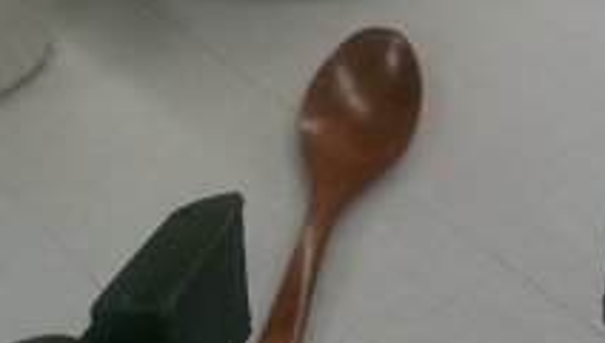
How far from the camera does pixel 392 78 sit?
22.1cm

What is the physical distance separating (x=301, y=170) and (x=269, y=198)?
1.6 centimetres

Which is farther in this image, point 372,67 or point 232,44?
point 232,44

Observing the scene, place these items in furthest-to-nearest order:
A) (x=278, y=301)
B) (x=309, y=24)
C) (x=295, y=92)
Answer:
(x=309, y=24) → (x=295, y=92) → (x=278, y=301)

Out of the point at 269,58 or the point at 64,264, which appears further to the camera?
the point at 269,58

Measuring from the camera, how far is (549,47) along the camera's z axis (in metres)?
0.25

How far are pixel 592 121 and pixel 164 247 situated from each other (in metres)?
0.19

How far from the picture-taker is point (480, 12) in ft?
0.86

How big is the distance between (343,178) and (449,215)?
3.8 cm

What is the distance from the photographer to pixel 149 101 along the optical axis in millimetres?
246

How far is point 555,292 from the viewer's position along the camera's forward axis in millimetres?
185

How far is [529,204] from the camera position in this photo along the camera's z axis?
0.20m

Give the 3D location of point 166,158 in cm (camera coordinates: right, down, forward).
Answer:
(-4.7, -0.4, 22.9)

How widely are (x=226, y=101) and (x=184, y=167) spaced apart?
33mm

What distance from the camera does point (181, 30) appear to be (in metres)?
0.27

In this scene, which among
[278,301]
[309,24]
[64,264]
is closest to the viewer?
[278,301]

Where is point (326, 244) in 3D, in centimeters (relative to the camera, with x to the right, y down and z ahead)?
(0.8, 2.3, 19.7)

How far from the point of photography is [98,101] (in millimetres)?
248

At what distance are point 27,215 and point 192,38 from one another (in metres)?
0.10

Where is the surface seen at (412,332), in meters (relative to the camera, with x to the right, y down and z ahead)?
(0.033, 0.048, 0.182)

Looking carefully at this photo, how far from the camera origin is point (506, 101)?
0.765 ft

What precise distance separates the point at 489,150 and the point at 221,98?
0.10 metres

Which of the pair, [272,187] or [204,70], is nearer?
[272,187]
